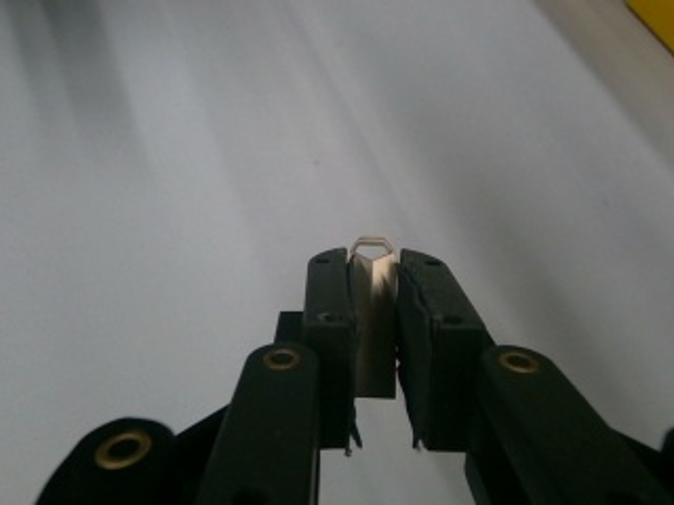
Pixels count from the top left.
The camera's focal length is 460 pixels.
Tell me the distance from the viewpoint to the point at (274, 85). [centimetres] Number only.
19.0
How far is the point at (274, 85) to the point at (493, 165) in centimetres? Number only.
9.4
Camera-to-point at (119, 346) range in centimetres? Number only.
15.2
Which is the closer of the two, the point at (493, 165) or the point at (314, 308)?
point at (314, 308)
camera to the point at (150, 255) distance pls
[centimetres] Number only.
16.4
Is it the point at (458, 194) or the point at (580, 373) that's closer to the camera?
point at (580, 373)
